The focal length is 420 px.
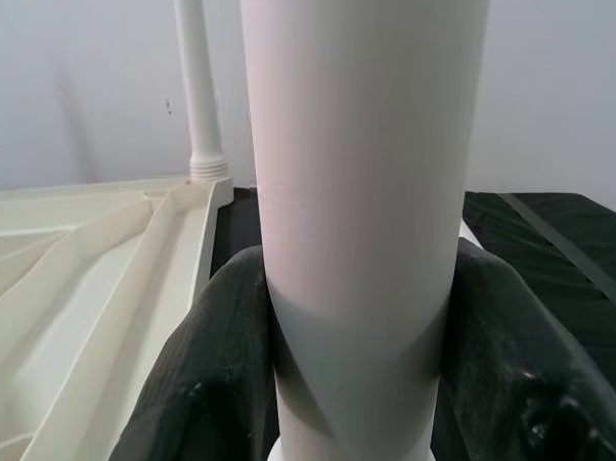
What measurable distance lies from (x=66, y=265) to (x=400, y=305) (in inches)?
14.77

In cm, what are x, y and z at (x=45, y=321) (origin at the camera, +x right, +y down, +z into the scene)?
(-19.1, 6.6, 30.1)

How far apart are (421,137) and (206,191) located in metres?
0.488

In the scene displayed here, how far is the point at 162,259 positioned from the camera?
0.393 m

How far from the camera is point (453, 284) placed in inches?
2.96

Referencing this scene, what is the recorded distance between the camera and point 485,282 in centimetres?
6.9

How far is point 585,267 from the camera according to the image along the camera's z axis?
1.321 feet

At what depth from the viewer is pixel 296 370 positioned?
0.076 metres

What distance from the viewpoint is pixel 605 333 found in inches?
11.40

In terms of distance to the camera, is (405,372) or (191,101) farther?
(191,101)

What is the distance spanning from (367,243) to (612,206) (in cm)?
62.0

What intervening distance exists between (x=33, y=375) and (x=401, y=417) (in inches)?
9.79

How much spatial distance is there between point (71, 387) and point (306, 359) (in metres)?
0.172

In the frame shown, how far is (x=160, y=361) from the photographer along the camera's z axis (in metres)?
0.064

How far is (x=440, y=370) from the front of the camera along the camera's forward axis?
80 millimetres

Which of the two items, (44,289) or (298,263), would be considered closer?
(298,263)

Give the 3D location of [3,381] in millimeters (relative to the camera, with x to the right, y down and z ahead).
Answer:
(-172, 85, 235)

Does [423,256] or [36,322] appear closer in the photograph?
[423,256]

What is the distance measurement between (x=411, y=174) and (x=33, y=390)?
0.839ft

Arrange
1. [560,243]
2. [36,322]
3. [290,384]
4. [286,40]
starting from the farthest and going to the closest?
[560,243], [36,322], [290,384], [286,40]

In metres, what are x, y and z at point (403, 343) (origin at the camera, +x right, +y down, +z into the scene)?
(0.016, 0.019, 0.070)

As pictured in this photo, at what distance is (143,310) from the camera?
11.96 inches

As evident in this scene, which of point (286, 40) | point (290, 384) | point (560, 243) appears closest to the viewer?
point (286, 40)
